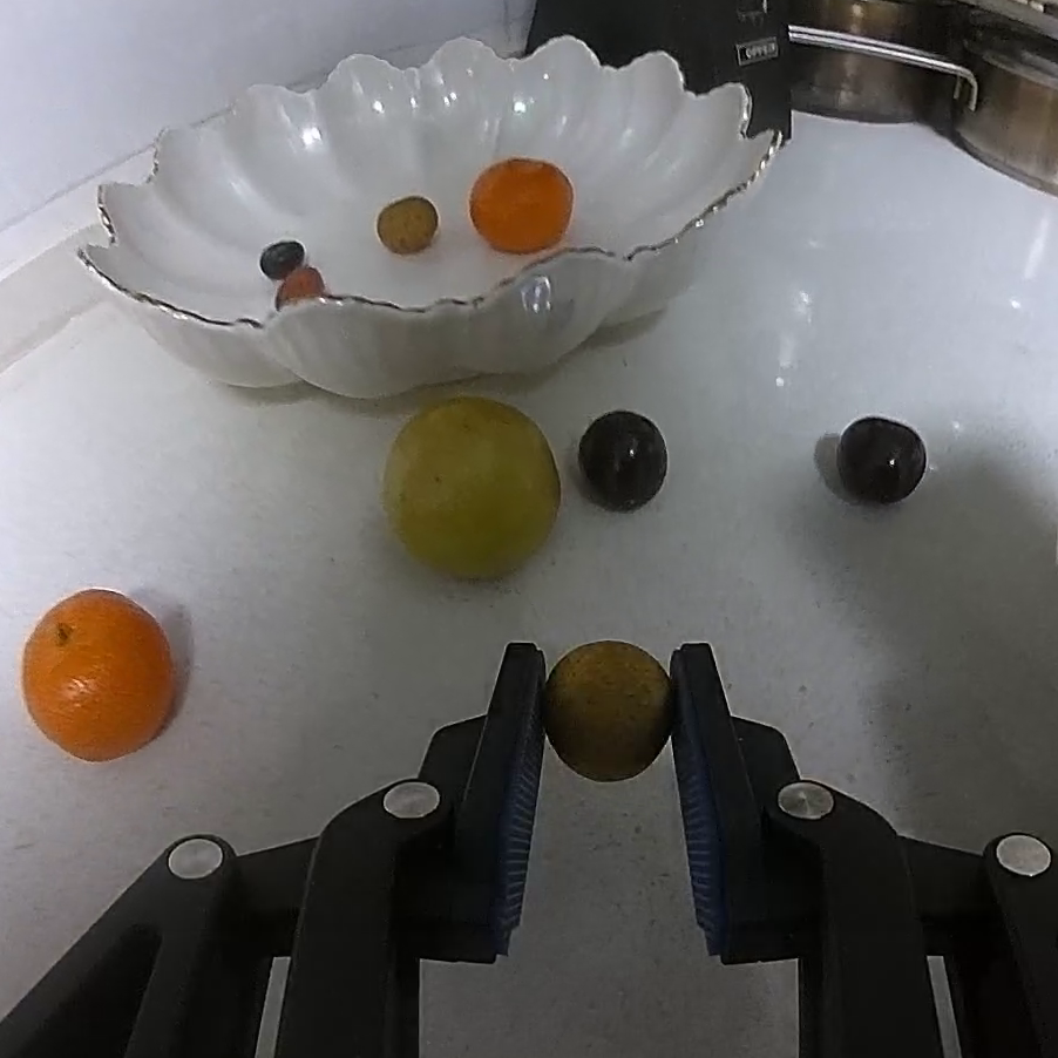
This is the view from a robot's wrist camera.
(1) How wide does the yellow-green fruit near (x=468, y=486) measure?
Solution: 4.6 cm
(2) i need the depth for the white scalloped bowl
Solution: 32.5 cm
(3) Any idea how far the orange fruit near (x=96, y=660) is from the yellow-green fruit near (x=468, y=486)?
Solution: 10.7 cm
